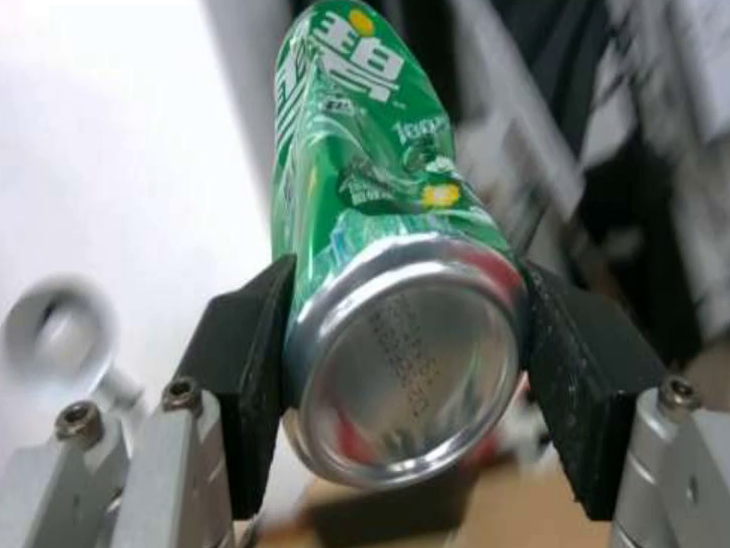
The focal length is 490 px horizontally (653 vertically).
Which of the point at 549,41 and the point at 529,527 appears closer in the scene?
the point at 529,527

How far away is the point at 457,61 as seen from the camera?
1.162 meters

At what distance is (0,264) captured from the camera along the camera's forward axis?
3.619ft

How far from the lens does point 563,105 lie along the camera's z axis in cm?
108.5

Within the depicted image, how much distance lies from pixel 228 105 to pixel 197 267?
8.78 inches

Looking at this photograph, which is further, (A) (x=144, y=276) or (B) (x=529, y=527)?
(A) (x=144, y=276)

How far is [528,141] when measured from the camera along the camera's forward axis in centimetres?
107.0

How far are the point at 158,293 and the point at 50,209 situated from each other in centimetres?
30.5

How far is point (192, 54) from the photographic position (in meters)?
0.778

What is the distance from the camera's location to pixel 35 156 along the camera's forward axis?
0.983 m

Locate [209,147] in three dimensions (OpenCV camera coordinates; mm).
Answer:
(-256, -156, 796)

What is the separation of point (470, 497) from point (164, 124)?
66.8 cm

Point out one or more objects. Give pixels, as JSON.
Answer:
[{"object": "can", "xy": [383, 240]}]

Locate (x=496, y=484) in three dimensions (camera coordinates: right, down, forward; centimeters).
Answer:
(18.9, 22.6, 69.6)

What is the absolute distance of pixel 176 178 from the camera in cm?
83.8

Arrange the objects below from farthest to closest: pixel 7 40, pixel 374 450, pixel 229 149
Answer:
pixel 7 40 > pixel 229 149 > pixel 374 450

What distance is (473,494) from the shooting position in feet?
2.311

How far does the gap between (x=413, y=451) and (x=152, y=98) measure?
33.10 inches
